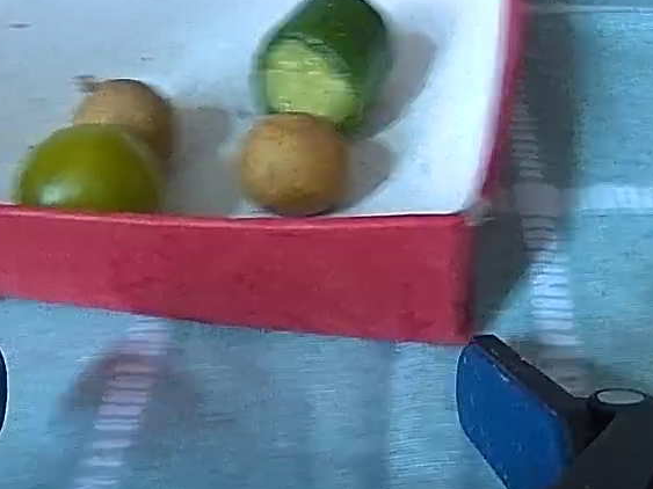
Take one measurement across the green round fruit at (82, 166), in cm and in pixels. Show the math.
Real size ≈ 3.1 cm
Edge pixels: (25, 162), (163, 172)
Apparent size = √((163 - 25)² + (172 - 162)²) = 138 px
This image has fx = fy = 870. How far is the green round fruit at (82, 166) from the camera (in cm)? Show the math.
Depth = focal length · real size / apparent size = 870 · 3.1 / 138 = 19.5 cm
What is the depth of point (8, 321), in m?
0.192
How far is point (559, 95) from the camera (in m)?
0.241
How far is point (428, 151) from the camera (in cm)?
22.3
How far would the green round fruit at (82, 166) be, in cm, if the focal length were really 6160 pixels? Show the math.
Depth = focal length · real size / apparent size = 6160 · 3.1 / 138 = 138.4 cm
